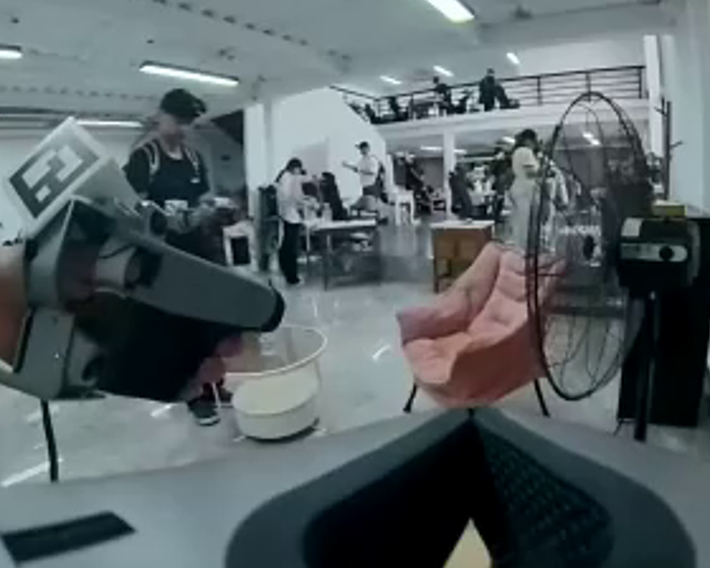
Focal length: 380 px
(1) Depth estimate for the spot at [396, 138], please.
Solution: 5.75 meters
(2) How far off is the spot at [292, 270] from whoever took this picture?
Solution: 5.69 meters
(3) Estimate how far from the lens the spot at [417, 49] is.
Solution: 4.11 meters
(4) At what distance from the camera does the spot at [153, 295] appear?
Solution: 0.20 meters
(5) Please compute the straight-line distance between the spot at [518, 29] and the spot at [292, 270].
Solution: 4.31 meters
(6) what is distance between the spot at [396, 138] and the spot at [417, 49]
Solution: 1.73 meters
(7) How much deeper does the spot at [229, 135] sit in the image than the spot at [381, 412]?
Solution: 4.15 meters
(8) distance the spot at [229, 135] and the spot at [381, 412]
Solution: 5.75 meters
